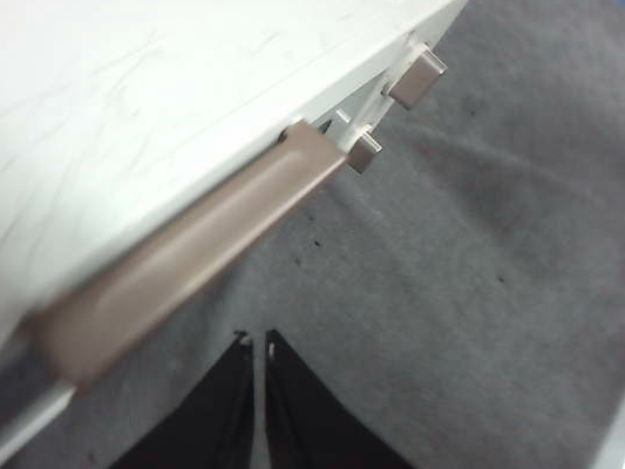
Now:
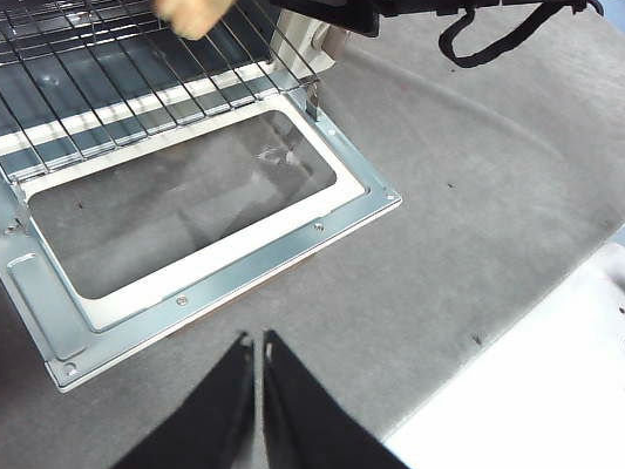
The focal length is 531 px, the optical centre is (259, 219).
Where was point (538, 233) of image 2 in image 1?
[601, 319]
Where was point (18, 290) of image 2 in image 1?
out of view
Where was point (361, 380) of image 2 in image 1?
out of view
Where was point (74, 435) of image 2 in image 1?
out of view
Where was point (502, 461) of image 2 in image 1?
out of view
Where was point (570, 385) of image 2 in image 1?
out of view
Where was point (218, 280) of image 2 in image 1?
out of view
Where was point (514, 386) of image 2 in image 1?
out of view
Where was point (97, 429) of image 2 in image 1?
out of view
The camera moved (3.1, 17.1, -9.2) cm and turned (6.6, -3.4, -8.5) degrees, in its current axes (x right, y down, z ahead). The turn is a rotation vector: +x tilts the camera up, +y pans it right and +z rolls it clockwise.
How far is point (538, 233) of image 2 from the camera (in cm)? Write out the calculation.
Same point in image 1: (601, 319)
Lens distortion: small
With the camera's turn undone = (601, 319) rotated by (-6.6, 3.4, 8.5) degrees = (636, 446)
Disparity in y = 446 - 233 = 213 px
Pixels from centre = 446 - 219 = 227 px
Depth = (focal length * move down - pixels from centre * move ahead) / disparity = (531 * 17.1 - 227 * (-9.2)) / 213 = (9080.1 - (-2088.4)) / 213 = 11168.5 / 213 = 52.4 cm
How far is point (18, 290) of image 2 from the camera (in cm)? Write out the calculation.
Same point in image 1: out of view, so can't triangulate
Estimated depth ~ 31.3 cm
